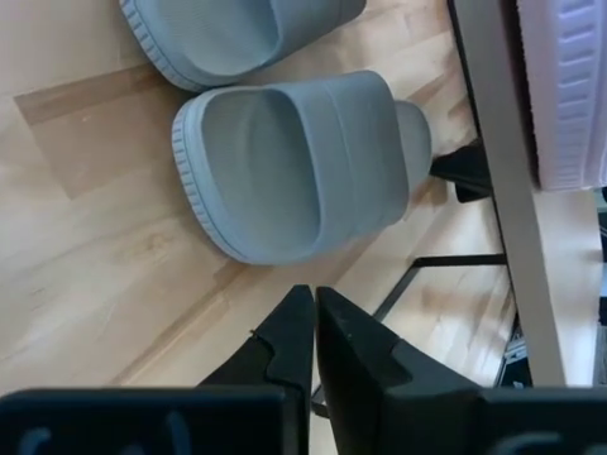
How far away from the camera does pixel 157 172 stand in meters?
0.192

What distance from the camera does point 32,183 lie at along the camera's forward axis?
0.149m

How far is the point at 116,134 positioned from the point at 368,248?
217mm

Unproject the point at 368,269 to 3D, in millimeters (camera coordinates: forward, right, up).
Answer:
(334, 52, -34)

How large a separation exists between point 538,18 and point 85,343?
0.622 ft

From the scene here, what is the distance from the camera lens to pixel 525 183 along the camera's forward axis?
14.2cm

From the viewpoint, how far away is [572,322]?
7.20 inches

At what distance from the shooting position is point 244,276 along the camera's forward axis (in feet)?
0.758

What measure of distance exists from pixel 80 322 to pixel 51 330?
11 mm

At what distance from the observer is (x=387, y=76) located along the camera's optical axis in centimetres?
37.7

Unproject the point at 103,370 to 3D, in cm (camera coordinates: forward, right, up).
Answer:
(16.6, -8.5, -6.1)

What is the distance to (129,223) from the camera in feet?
0.587

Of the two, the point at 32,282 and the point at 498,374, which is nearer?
the point at 32,282

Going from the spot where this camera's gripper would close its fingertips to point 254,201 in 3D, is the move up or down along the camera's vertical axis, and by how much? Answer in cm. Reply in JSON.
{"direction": "up", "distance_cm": 3.3}

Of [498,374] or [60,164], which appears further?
[498,374]

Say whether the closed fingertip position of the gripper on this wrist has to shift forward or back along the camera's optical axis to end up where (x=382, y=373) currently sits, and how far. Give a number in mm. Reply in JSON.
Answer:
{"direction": "back", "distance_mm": 48}

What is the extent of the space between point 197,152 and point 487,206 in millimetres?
504

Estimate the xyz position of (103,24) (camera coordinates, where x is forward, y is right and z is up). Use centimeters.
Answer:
(17.5, -8.9, 9.0)

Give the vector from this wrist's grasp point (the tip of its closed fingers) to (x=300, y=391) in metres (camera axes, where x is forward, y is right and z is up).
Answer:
(-0.054, -0.003, -0.002)

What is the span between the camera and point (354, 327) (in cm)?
7.9

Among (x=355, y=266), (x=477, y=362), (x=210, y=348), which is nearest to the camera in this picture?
(x=210, y=348)

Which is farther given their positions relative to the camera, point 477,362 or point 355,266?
point 477,362

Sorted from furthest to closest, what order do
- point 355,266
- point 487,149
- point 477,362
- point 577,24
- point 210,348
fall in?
point 477,362, point 355,266, point 210,348, point 487,149, point 577,24

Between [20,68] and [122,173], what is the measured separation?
0.177 ft

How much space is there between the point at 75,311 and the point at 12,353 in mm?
26

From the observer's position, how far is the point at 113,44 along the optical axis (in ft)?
0.583

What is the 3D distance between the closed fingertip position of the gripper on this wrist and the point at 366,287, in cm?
22.6
